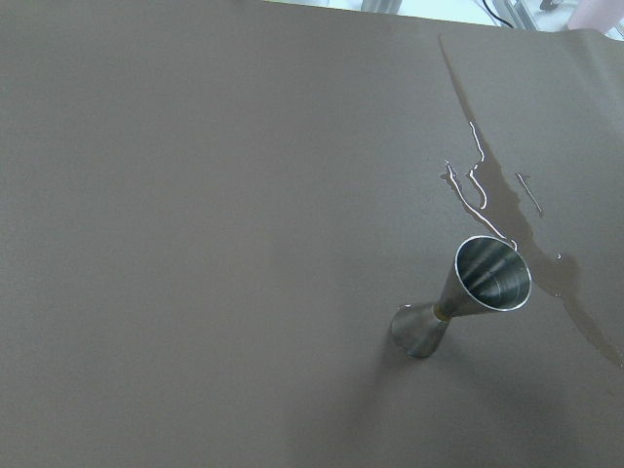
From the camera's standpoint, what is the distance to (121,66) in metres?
0.429

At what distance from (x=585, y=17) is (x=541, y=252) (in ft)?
1.543

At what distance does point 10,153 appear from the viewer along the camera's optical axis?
14.38 inches

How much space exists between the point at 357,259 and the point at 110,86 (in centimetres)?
27.5

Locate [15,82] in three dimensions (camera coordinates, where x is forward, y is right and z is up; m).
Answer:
(0.398, -0.262, 0.136)

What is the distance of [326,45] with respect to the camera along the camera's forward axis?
1.630 feet

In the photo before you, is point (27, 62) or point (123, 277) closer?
point (123, 277)

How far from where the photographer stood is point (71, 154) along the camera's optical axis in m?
0.375

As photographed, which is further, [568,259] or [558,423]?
[568,259]

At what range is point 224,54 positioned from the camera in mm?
462

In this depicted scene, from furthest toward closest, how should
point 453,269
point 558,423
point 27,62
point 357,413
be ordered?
point 27,62
point 558,423
point 357,413
point 453,269

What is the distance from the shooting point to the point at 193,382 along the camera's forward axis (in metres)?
0.311

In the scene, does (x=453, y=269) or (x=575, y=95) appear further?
(x=575, y=95)

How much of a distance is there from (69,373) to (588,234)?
1.510ft

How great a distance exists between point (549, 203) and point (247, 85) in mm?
321

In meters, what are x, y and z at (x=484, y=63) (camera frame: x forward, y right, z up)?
(0.531, 0.201, 0.203)

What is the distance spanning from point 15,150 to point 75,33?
14.6cm

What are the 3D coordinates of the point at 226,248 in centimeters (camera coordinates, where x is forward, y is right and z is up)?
(36.3, -6.9, -0.9)

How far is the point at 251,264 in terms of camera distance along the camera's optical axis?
1.180 ft

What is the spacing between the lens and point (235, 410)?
0.308m

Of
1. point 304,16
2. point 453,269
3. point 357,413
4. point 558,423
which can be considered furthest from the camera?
point 304,16

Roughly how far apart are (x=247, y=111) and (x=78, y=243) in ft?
0.628

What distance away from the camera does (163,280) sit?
340 millimetres
